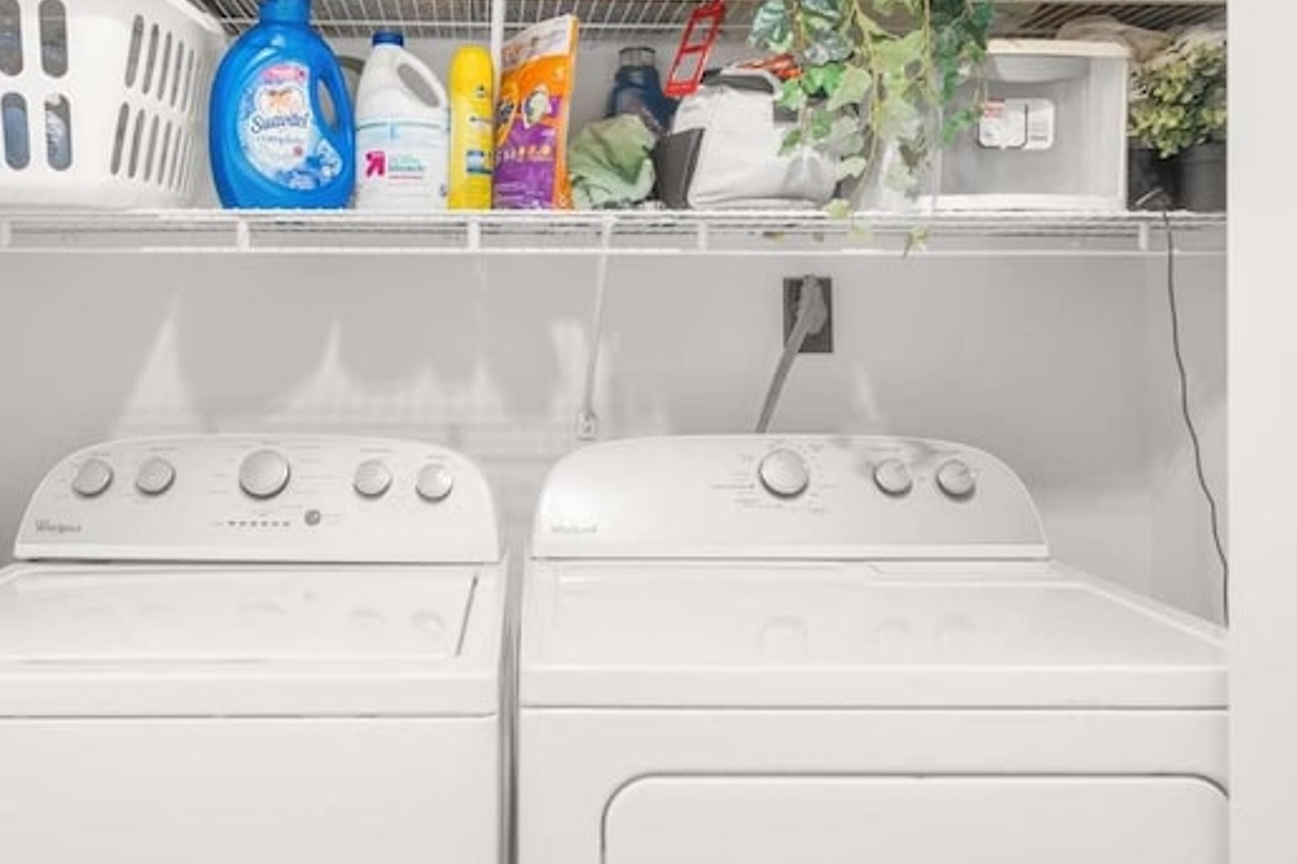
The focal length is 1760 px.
> Along its longest axis, how long is the white detergent bottle at 401,129? Report lengths in meters. Just the number.
0.2
> Let me know the depth of the white detergent bottle at 401,129. Report lengths in meters. Just the number.
2.3
> Report the longest visible dimension of the yellow spray bottle at 469,127. Report lengths in meters. Just the number.
0.2
